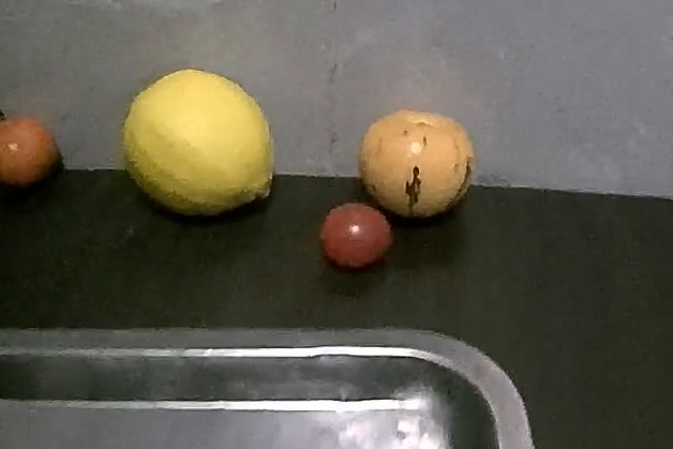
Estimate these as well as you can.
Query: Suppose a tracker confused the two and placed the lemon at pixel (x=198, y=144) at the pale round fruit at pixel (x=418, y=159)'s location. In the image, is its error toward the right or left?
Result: right
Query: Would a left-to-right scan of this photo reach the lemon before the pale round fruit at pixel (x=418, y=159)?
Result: yes
